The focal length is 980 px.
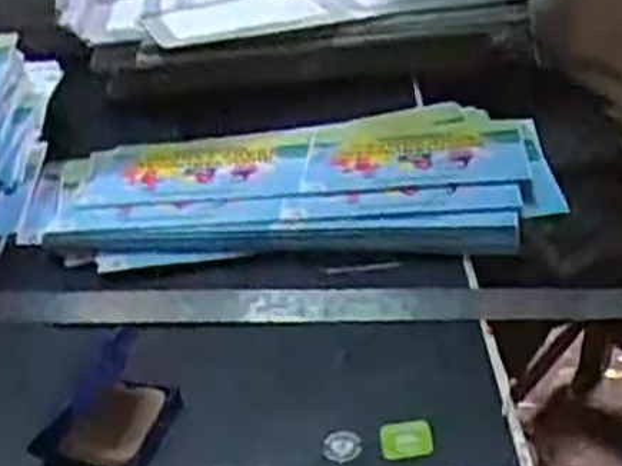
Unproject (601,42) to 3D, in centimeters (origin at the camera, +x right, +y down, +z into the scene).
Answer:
(24.4, -16.1, 81.6)

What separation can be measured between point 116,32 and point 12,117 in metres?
0.150

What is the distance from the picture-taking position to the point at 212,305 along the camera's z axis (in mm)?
610

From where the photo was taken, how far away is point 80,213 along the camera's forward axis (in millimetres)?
669

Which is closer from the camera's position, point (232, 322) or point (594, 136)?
point (232, 322)

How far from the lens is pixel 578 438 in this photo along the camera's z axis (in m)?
1.482

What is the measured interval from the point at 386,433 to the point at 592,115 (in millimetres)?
411

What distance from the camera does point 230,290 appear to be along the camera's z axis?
0.616m

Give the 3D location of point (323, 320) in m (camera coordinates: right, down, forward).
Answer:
(0.008, 0.053, 0.588)

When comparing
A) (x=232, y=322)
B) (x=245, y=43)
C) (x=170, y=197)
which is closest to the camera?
(x=232, y=322)

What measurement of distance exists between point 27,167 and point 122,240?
0.116 meters

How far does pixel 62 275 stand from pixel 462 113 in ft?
1.023

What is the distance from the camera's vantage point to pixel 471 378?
0.534 metres

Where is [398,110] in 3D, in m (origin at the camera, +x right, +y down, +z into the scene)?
(0.068, -0.095, 0.766)

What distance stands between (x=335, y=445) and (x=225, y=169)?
0.261m

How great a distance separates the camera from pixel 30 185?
28.17 inches

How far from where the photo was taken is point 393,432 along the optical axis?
1.665ft

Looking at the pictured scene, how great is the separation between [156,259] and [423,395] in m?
0.212

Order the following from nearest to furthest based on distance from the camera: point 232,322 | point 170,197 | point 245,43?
point 232,322 < point 170,197 < point 245,43

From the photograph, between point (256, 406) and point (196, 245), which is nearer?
point (256, 406)

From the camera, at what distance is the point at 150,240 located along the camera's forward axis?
25.55 inches

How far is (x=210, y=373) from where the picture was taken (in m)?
0.554

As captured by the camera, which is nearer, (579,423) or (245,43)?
(245,43)
